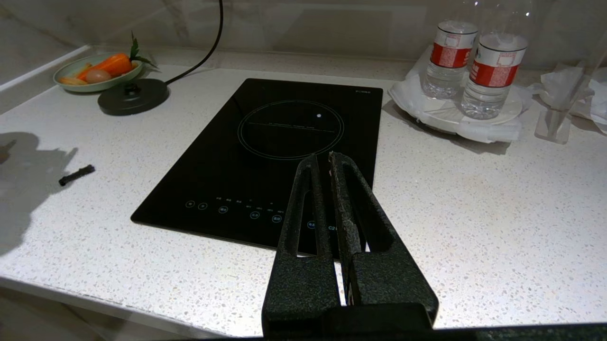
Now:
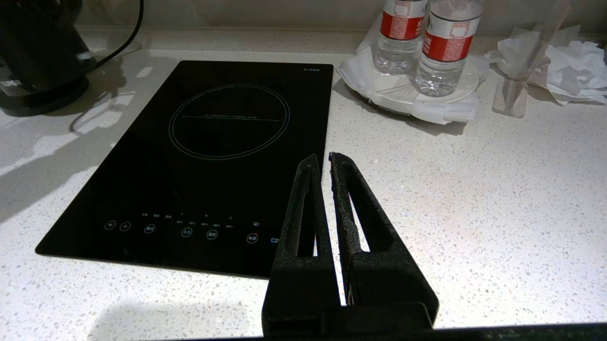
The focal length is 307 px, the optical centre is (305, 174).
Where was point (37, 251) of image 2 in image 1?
[131, 219]
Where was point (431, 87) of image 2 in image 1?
[476, 111]
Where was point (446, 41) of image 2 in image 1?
[493, 69]
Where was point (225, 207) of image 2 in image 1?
[287, 198]
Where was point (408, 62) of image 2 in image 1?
[453, 89]
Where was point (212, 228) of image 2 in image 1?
[277, 214]
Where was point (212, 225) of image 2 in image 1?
[277, 211]
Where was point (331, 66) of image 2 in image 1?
[381, 90]
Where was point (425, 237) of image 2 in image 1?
[469, 238]
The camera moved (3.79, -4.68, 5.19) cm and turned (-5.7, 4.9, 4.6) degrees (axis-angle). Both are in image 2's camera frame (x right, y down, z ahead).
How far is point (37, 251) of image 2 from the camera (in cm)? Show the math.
Match in image 1: (131, 219)
Lens distortion: small
With the camera's turn undone = (131, 219) rotated by (5.7, -4.9, -4.6) degrees = (100, 205)
Disparity in x = 100 - 37 = 63 px
Pixels from centre = 100 - 305 = -205 px
Depth = (focal length * move right - pixels from centre * move ahead) / disparity = (307 * 3.79 - (-205) * 5.19) / 63 = (1163.53 - (-1063.95)) / 63 = 2227.48 / 63 = 35.4 cm
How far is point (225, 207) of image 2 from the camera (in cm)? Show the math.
Match in image 1: (287, 198)
Lens distortion: small
With the camera's turn undone = (287, 198) rotated by (5.7, -4.9, -4.6) degrees = (261, 170)
Disparity in y = 170 - 207 = -37 px
Pixels from centre = 170 - 174 = -4 px
Depth = (focal length * move down - pixels from centre * move ahead) / disparity = (307 * (-4.68) - (-4) * 5.19) / (-37) = (-1436.76 - (-20.76)) / (-37) = -1416 / (-37) = 38.3 cm
